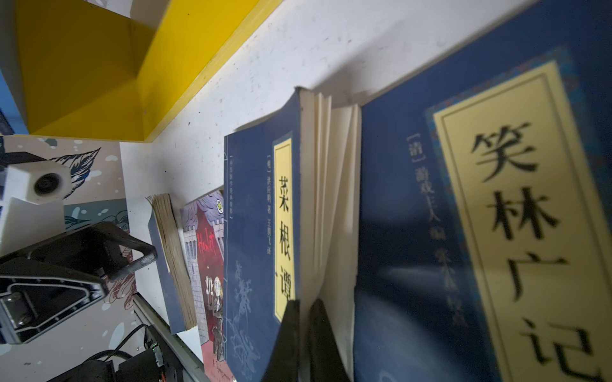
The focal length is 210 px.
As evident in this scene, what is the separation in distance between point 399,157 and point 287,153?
0.166ft

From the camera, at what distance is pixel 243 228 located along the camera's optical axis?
15.6 cm

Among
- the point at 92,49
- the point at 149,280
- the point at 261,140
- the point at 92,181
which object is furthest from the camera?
the point at 92,181

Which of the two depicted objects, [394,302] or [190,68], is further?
[190,68]

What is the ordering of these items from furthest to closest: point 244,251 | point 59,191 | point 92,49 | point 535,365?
1. point 92,49
2. point 59,191
3. point 244,251
4. point 535,365

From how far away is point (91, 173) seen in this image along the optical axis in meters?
0.598

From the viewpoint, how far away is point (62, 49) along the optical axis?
0.302 meters

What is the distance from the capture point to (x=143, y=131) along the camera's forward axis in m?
0.364

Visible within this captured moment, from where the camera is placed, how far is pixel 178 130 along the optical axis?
285 millimetres

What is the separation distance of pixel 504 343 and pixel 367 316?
51mm

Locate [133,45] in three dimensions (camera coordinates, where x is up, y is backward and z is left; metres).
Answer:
(0.222, -0.357, 0.285)

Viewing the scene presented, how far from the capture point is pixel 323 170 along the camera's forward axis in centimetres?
9.7

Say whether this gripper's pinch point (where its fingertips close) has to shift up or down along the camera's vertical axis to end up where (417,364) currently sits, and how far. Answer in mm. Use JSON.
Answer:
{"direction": "down", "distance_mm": 19}

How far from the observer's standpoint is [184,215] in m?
0.279

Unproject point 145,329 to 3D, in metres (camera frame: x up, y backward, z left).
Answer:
(-0.301, -0.486, 0.361)

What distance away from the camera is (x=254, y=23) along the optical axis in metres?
0.155

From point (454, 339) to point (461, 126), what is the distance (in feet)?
0.235

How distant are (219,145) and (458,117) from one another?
0.648 ft

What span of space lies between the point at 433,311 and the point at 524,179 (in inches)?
2.10

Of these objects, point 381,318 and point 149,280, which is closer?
point 381,318

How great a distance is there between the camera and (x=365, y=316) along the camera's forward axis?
10.5 cm

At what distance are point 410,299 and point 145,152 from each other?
0.489 metres

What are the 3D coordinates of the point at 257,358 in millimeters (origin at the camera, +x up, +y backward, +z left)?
(-106, -143, 32)

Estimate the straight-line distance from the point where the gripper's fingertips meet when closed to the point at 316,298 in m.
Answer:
0.008

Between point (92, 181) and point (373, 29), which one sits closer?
point (373, 29)

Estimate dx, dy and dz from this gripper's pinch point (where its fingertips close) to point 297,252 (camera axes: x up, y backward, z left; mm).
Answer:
(23, -2, 2)

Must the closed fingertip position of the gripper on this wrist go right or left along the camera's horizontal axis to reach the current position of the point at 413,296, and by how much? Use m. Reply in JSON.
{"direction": "right", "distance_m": 0.046}
